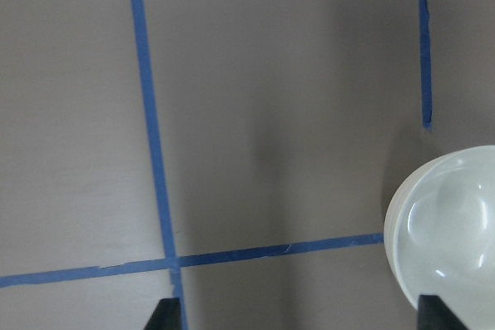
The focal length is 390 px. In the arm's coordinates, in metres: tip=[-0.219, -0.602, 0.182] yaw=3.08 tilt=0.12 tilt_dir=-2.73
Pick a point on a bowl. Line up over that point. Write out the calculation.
Bowl: pixel (457, 220)
Where the gripper would land: (259, 218)
Error right in the picture ≈ 0.188 m
Error up in the picture ≈ -0.009 m
Picture right, in the arm's axes = (cos(yaw), sin(yaw)) = (cos(3.08), sin(3.08)) = (-0.998, 0.062)
Picture up, in the arm's axes = (-sin(yaw), cos(yaw)) = (-0.062, -0.998)
Move = error right × picture right + error up × picture up = 0.188 × (-0.998, 0.062) + (-0.009) × (-0.062, -0.998) = (-0.187, 0.021) m
New position = tip + move = (-0.219, -0.602) + (-0.187, 0.021) = (-0.406, -0.581) m
Distance to move = √((-0.187)² + 0.021²) = 0.188 m
Lined up before moving (within 0.02 m)? 0.188 ≥ 0.02, so no
